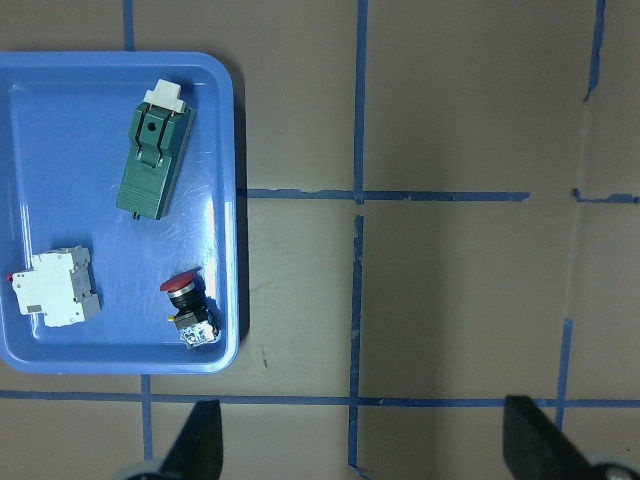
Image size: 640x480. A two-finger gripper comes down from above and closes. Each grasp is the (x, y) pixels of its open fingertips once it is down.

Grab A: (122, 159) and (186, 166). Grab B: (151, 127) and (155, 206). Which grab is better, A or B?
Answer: A

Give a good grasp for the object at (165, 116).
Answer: [[126, 142], [187, 164]]

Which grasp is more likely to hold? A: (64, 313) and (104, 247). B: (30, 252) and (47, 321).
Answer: B

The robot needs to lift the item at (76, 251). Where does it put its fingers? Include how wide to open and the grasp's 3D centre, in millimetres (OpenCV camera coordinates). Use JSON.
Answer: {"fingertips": [[18, 268], [93, 266]], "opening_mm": 83, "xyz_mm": [-292, 28, 508]}

